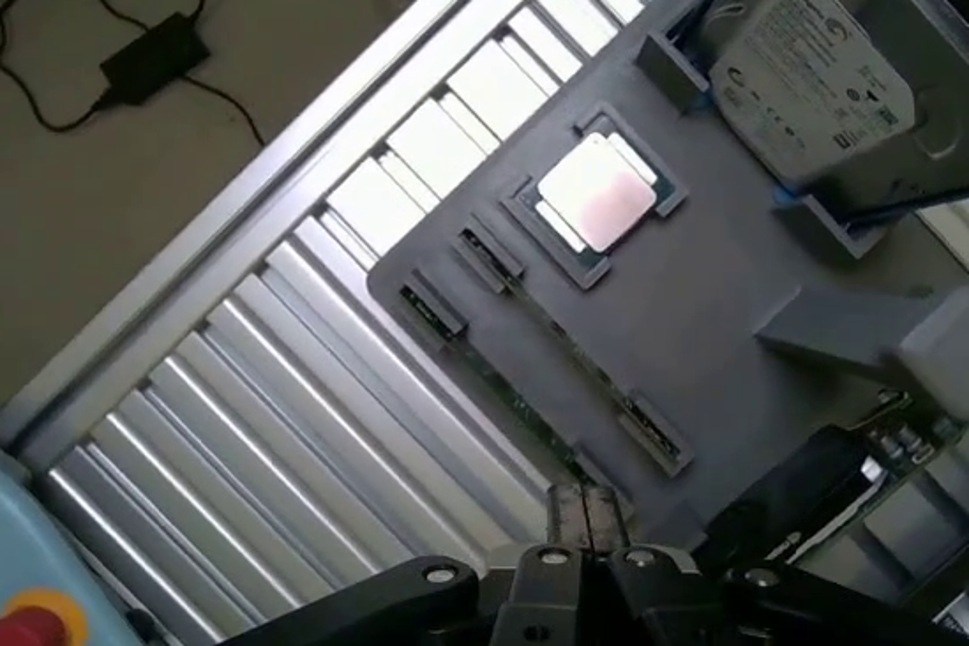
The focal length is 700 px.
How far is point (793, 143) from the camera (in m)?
0.28
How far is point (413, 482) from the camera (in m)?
0.33
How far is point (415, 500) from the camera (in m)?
0.33
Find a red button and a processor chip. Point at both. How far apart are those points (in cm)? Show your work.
Red button: pixel (22, 645), depth ≈ 27.5 cm
Processor chip: pixel (593, 189), depth ≈ 30.5 cm
Gap in the image plane ≈ 29.8 cm
Depth gap = 30.5 - 27.5 = 3.0 cm
Total distance = √(gap in the image plane² + depth gap²) = √(29.8² + 3.0²) = 30.0 cm
